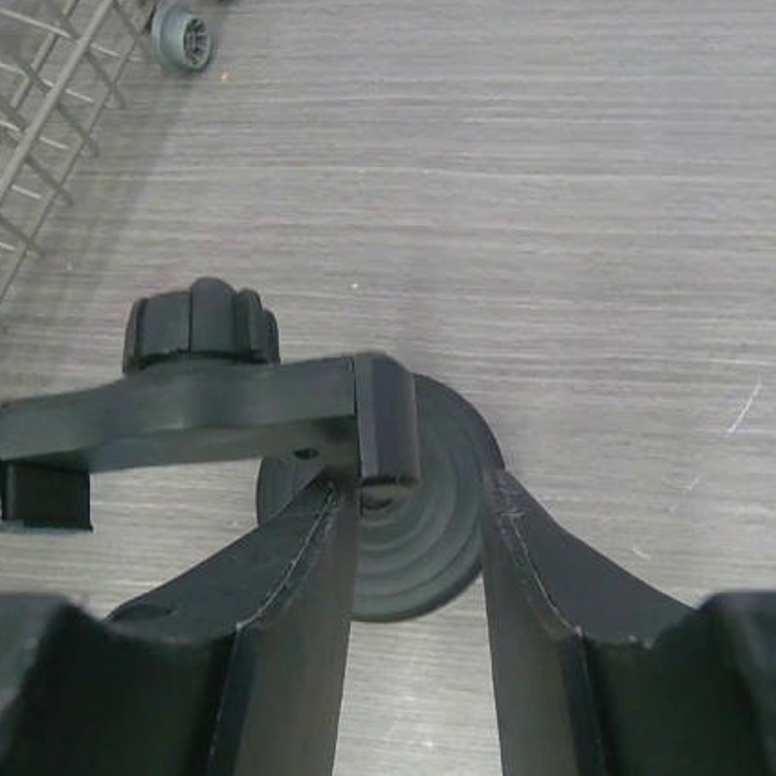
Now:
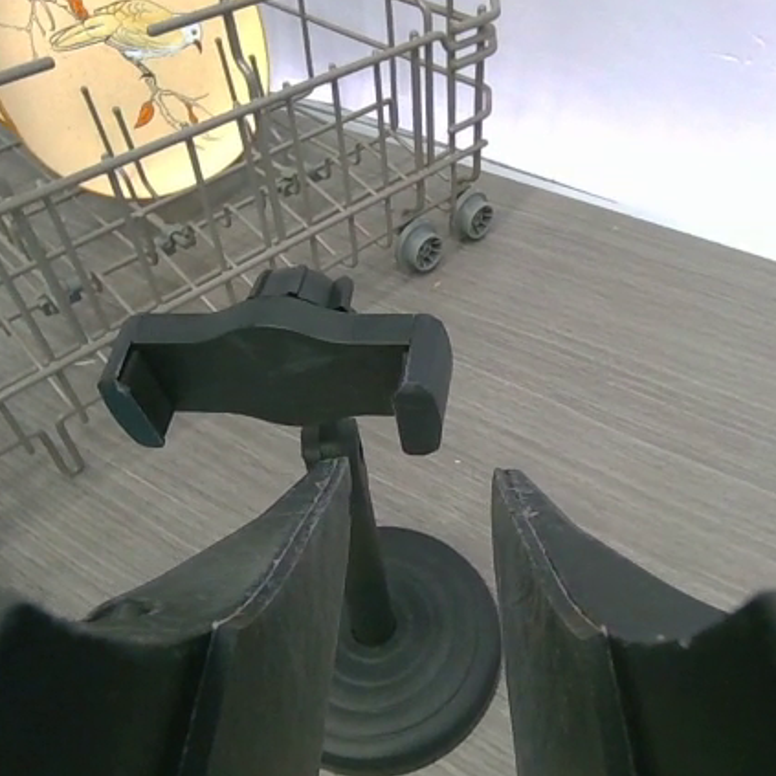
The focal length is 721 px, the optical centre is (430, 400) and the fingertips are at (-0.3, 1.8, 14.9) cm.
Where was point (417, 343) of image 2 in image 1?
[363, 409]
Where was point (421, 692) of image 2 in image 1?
[429, 549]
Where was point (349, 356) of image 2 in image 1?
[281, 427]
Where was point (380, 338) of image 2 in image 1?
[317, 407]
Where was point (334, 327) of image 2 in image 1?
[260, 402]
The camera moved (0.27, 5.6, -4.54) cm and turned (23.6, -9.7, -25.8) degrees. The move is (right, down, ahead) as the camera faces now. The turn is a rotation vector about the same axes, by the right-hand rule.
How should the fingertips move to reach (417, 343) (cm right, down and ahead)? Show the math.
In image 1: (363, 409)
Lens distortion: small
With the camera's turn undone = (363, 409) rotated by (-23.6, 9.7, 25.8) degrees = (415, 709)
Disparity in y = 709 - 343 = 366 px
Pixels from centre = 709 - 400 = 309 px
Depth = (focal length * move down - pixels from centre * move ahead) / disparity = (721 * 5.6 - 309 * (-4.54)) / 366 = (4037.6 - (-1402.86)) / 366 = 5440.46 / 366 = 14.9 cm
Right of the camera = (x - centre x) * depth / focal length = (417 - 430) * 14.9 / 721 = -0.3 cm
Down from the camera = (y - centre y) * depth / focal length = (343 - 400) * 14.9 / 721 = -1.2 cm
From the fingertips = (right, down, depth) - fingertips = (-0.3, -1.2, 14.9) - (-0.3, 1.8, 14.9) = (0.0, -3.0, 0.0) cm
Would the fingertips close on that exact spot? no
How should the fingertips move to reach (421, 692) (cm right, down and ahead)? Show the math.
In image 1: (429, 549)
Lens distortion: small
With the camera's turn undone = (429, 549) rotated by (-23.6, 9.7, 25.8) degrees = (407, 912)
Disparity in y = 912 - 692 = 220 px
Pixels from centre = 912 - 400 = 512 px
Depth = (focal length * move down - pixels from centre * move ahead) / disparity = (721 * 5.6 - 512 * (-4.54)) / 220 = (4037.6 - (-2324.48)) / 220 = 6362.08 / 220 = 28.9 cm
Right of the camera = (x - centre x) * depth / focal length = (421 - 430) * 28.9 / 721 = -0.4 cm
Down from the camera = (y - centre y) * depth / focal length = (692 - 400) * 28.9 / 721 = 11.7 cm
From the fingertips = (right, down, depth) - fingertips = (-0.4, 11.7, 28.9) - (-0.3, 1.8, 14.9) = (-0.1, 9.9, 14.0) cm
Would the fingertips close on that exact spot? no
